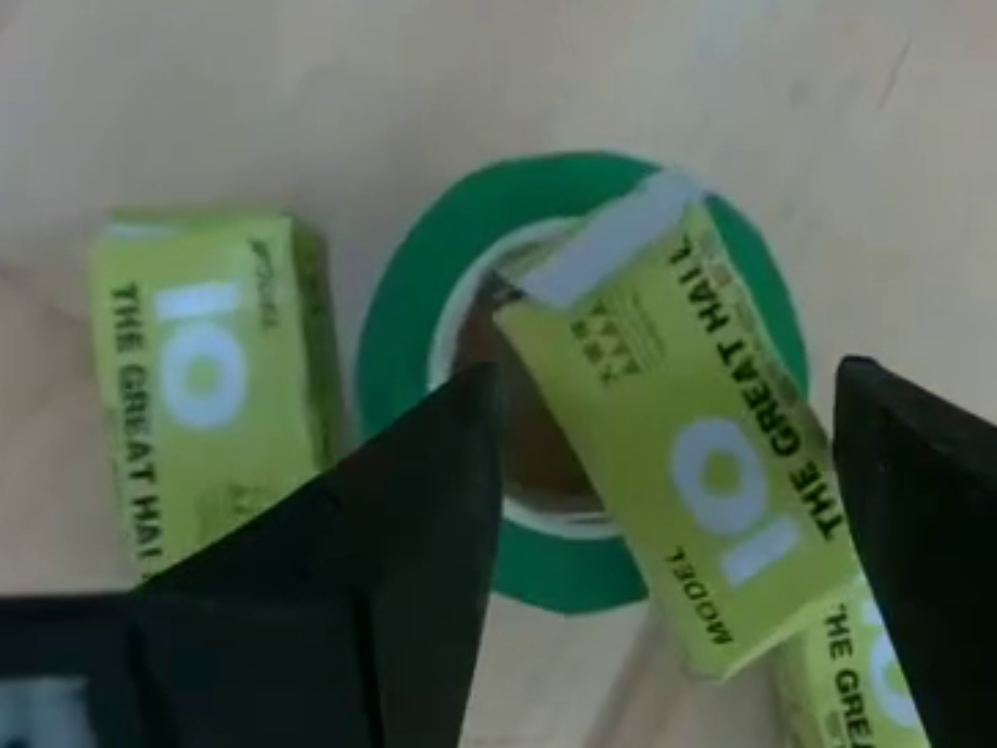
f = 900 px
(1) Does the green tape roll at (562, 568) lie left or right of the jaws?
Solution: Left.
